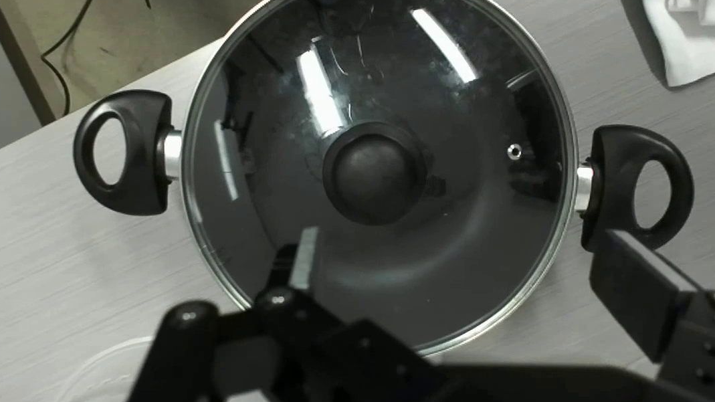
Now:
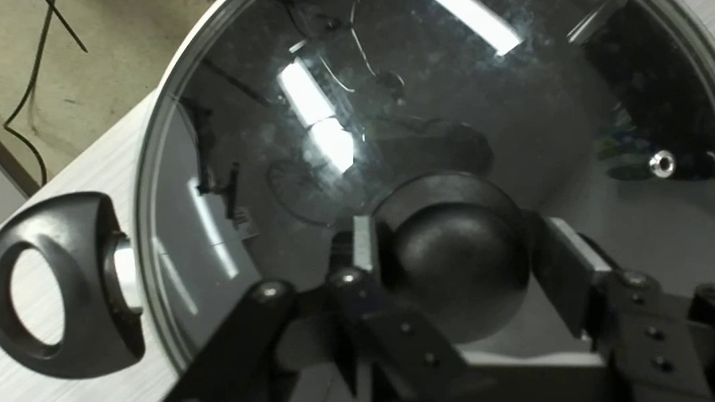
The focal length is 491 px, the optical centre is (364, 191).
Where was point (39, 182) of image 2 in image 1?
[58, 114]
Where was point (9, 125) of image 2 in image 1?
[45, 57]
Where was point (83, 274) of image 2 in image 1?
[144, 143]
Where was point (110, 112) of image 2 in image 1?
[138, 68]
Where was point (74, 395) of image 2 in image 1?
[88, 254]
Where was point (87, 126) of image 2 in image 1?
[114, 76]
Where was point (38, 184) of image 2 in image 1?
[55, 116]
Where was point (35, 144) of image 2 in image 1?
[65, 79]
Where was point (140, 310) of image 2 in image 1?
[171, 179]
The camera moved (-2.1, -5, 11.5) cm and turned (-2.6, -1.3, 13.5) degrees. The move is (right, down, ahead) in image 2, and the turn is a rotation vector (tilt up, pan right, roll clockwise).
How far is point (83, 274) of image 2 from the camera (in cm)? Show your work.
Match in image 1: (144, 143)
Lens distortion: small
With the camera's turn undone = (144, 143) rotated by (2.6, 1.3, -13.5) degrees = (149, 172)
Parallax in y = 172 - 274 = -102 px
Pixels from centre = 172 - 191 = -19 px
Depth = (focal length * move down - pixels from centre * move ahead) / parallax = (491 * (-5) - (-19) * 11.5) / (-102) = (-2455 - (-218.5)) / (-102) = -2236.5 / (-102) = 21.9 cm
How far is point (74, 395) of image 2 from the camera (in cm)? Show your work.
Match in image 1: (88, 254)
Lens distortion: small
With the camera's turn undone = (88, 254) rotated by (2.6, 1.3, -13.5) degrees = (124, 291)
Parallax in y = 291 - 395 = -104 px
Pixels from centre = 291 - 191 = 100 px
Depth = (focal length * move down - pixels from centre * move ahead) / parallax = (491 * (-5) - 100 * 11.5) / (-104) = (-2455 - 1150) / (-104) = -3605 / (-104) = 34.7 cm
